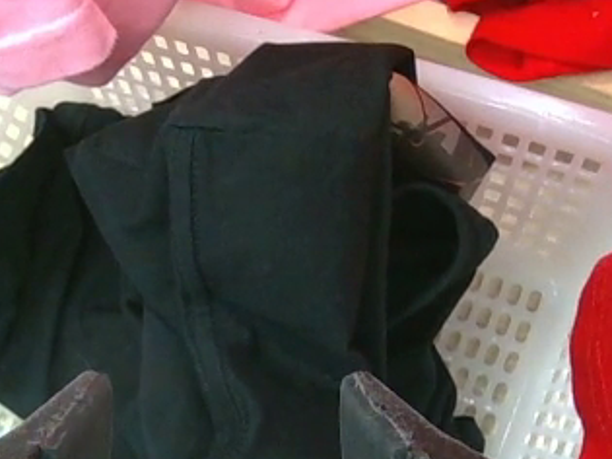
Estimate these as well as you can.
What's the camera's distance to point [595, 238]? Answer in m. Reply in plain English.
The scene depth at point [595, 238] is 0.336m.
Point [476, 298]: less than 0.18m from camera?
No
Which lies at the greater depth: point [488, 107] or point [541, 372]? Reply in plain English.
Of point [488, 107] and point [541, 372], the one with the larger depth is point [541, 372].
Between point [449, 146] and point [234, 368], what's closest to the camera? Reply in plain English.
In the depth comparison of point [449, 146] and point [234, 368], the closer one is point [234, 368].
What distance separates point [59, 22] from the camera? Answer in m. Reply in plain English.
In this image, the depth of point [59, 22] is roughly 0.254m.
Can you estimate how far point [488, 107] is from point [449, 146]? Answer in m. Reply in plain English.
The 3D distance between point [449, 146] and point [488, 107] comes to 0.029m.
